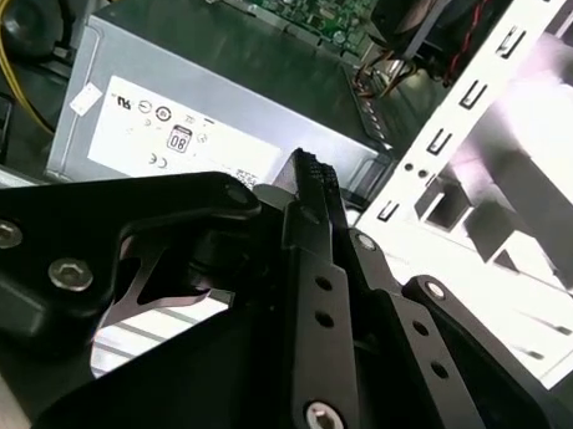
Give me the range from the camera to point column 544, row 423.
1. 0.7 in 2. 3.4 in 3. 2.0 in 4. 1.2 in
2

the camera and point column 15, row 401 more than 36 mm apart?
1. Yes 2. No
1

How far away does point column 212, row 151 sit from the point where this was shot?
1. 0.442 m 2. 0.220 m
2

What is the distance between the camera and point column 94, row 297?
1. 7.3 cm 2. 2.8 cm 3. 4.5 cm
1

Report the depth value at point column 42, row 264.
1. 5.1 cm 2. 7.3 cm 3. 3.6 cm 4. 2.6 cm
2

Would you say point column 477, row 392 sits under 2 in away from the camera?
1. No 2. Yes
1

